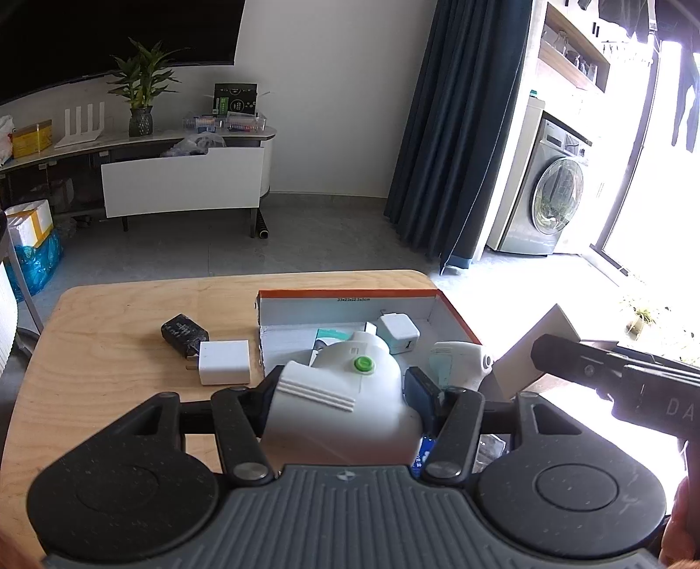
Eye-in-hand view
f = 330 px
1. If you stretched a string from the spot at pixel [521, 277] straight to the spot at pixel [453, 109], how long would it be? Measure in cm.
86.2 centimetres.
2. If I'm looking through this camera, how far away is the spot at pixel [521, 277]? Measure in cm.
144.7 centimetres.
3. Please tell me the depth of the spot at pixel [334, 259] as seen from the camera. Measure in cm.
124.3 centimetres.
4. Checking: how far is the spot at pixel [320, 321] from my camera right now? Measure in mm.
362 millimetres.
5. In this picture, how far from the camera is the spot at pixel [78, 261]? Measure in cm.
92.3 centimetres.
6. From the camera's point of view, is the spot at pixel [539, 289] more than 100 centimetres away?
Yes.
